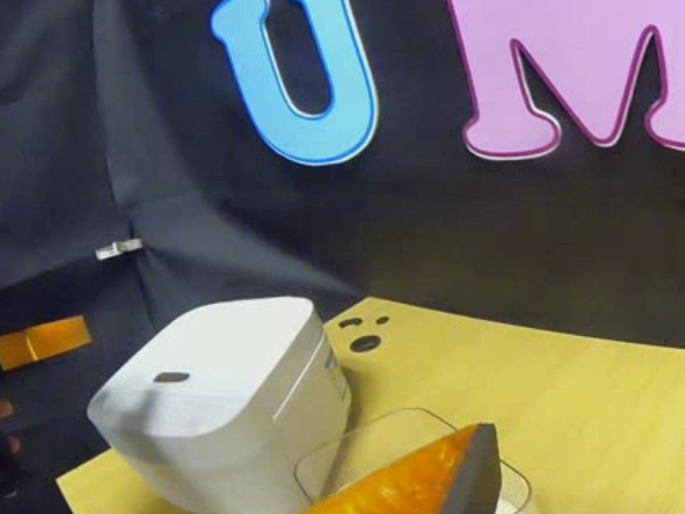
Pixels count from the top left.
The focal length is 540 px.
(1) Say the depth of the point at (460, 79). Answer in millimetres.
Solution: 491
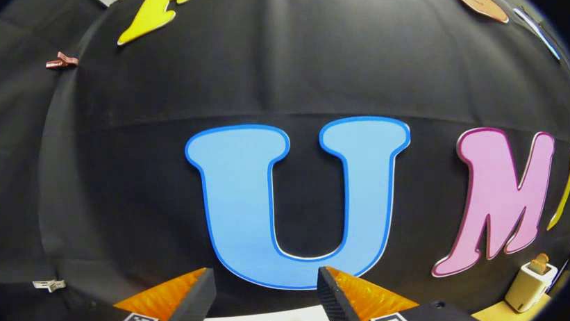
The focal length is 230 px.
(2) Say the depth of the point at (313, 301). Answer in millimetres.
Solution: 318
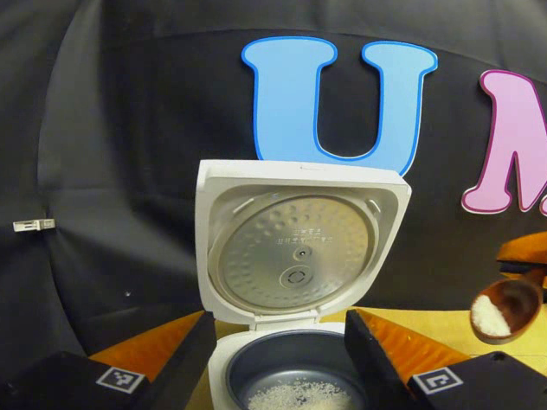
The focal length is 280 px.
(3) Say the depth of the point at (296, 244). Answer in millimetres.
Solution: 303
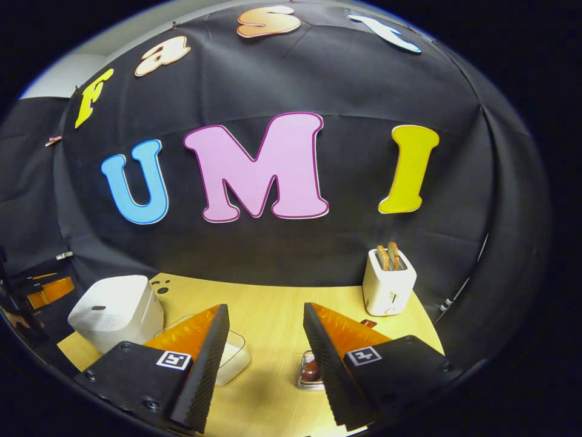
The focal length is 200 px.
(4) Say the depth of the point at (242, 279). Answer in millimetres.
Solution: 650
